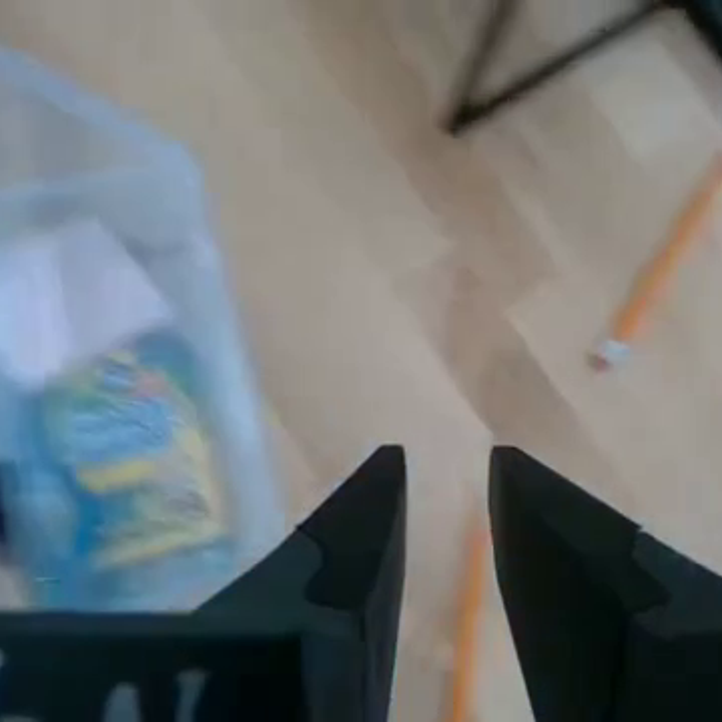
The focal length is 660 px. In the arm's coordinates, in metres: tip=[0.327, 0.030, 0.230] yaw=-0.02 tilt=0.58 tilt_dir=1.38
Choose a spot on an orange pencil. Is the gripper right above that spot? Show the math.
Orange pencil: at (648, 283)
Spot straight below the gripper: (361, 494)
Offset right in the picture ≈ 0.176 m
Offset up in the picture ≈ 0.128 m
Picture right, in the arm's axes = (cos(yaw), sin(yaw)) = (cos(-0.02), sin(-0.02)) = (1.000, -0.020)
Picture up, in the arm's axes = (-sin(yaw), cos(yaw)) = (0.020, 1.000)
Move = offset right · picture right + offset up · picture up = 0.176 · (1.000, -0.020) + 0.128 · (0.020, 1.000) = (0.179, 0.124) m
Goal = tip + move = (0.327, 0.030) + (0.179, 0.124) = (0.506, 0.154) m
Distance to move = √(0.179² + 0.124²) = 0.218 m
Lined up (within 0.02 m)? 0.218 ≥ 0.02, so no
